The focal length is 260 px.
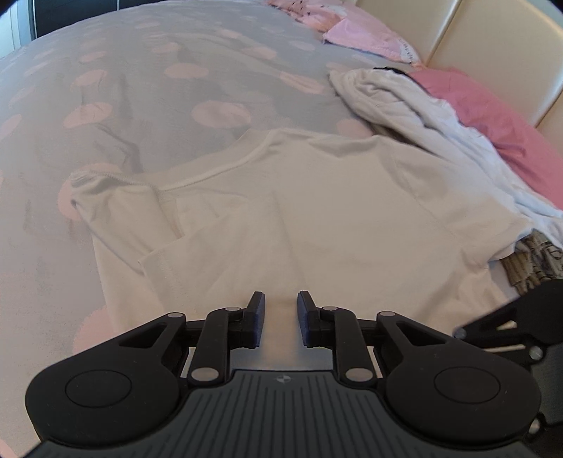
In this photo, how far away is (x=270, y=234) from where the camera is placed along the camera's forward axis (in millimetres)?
205

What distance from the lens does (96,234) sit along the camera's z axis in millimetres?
160

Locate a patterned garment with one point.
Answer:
(531,261)

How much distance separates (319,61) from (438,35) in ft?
2.133

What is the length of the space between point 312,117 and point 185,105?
16.7 centimetres

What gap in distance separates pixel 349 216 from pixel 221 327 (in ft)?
0.597

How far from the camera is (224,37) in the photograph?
0.468 m

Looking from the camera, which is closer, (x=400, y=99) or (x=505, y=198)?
(x=505, y=198)

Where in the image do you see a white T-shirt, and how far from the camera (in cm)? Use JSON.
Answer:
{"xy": [334, 218], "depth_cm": 23.5}

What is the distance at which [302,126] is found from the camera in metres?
0.309

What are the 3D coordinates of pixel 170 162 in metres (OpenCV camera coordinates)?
(-0.109, -0.070, 0.233)

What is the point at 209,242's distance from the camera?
0.611 ft

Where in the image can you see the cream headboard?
(492, 42)

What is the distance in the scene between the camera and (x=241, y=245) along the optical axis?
193mm

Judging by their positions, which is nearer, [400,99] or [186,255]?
[186,255]

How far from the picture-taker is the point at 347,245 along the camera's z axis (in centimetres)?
22.2

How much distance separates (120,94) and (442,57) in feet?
3.375

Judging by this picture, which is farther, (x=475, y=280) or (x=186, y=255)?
(x=475, y=280)

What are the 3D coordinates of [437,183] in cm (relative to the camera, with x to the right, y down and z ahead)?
(18.3, -6.1, 26.9)

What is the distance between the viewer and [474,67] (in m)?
0.593

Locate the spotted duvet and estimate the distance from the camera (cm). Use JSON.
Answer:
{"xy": [176, 88], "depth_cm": 31.1}
